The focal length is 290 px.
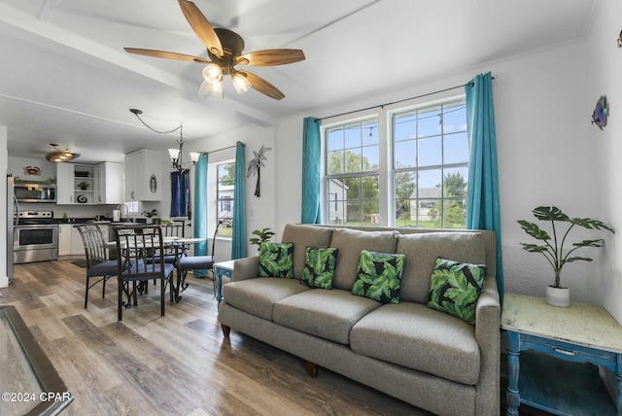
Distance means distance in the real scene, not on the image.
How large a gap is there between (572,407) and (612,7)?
7.53 ft

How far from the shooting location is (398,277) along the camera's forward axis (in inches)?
88.0

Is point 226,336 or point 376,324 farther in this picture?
point 226,336

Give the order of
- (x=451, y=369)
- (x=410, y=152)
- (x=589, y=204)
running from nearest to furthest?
(x=451, y=369) → (x=589, y=204) → (x=410, y=152)

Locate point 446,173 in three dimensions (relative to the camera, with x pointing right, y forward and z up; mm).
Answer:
(1438, 3027, 366)

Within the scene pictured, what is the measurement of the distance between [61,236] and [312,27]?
7.85 m

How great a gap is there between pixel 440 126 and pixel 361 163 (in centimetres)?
99

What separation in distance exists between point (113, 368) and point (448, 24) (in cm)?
357

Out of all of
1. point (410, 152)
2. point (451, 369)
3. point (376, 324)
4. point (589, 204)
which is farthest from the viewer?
point (410, 152)

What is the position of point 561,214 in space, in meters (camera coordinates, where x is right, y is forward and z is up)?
(1.76, 2.01, -0.04)

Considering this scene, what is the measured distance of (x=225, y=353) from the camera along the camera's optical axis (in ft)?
7.80

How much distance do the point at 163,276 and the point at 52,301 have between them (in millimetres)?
1778

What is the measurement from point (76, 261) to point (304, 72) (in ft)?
22.6

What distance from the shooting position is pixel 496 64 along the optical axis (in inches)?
103

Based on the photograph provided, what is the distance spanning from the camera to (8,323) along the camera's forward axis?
1573 mm

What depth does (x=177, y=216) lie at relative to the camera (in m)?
5.71

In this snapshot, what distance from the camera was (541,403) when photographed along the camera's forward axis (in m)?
1.58

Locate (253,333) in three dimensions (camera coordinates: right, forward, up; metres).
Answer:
(-0.49, 2.41, -1.06)

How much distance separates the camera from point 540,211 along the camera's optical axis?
2.07m

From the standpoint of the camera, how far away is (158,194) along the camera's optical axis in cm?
623

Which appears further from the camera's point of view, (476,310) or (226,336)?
(226,336)

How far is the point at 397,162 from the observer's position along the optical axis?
3.33 meters
